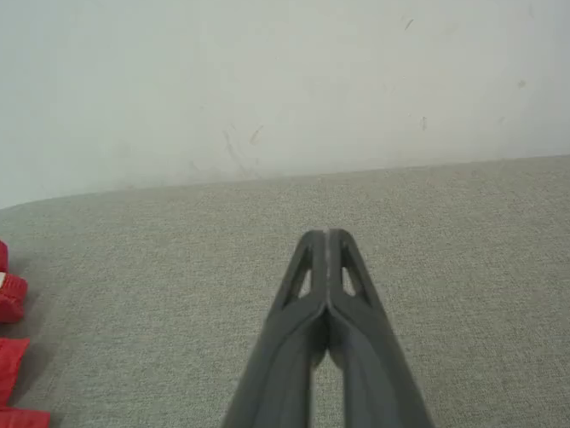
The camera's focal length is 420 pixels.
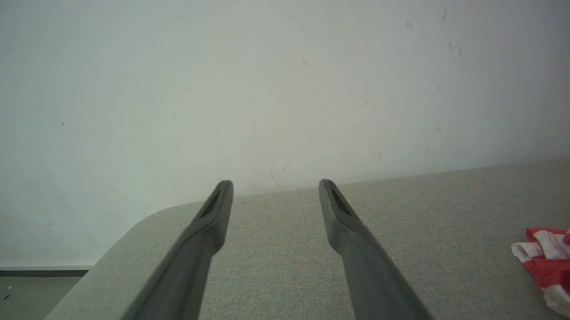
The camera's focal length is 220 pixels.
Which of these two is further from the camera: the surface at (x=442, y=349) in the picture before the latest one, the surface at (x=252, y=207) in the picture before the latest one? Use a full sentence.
The surface at (x=252, y=207) in the picture before the latest one is more distant.
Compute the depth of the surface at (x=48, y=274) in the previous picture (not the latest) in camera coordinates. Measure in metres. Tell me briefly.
0.37 meters.
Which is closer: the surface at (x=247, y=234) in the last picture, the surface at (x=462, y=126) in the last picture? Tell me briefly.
the surface at (x=247, y=234) in the last picture
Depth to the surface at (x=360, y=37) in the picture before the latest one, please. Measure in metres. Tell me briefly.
0.42 meters, roughly.
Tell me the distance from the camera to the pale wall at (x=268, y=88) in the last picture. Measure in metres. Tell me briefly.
0.41 meters, roughly.
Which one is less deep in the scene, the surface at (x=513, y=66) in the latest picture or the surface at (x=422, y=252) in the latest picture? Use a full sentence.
The nearer one is the surface at (x=422, y=252) in the latest picture.
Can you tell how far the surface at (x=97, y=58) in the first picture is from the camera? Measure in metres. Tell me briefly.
About 0.44 meters from the camera.
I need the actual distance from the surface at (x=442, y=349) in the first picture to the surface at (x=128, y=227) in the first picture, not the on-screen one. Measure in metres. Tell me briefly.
~0.30 meters
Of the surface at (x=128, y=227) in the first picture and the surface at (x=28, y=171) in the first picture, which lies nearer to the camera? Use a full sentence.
The closer one is the surface at (x=128, y=227) in the first picture.
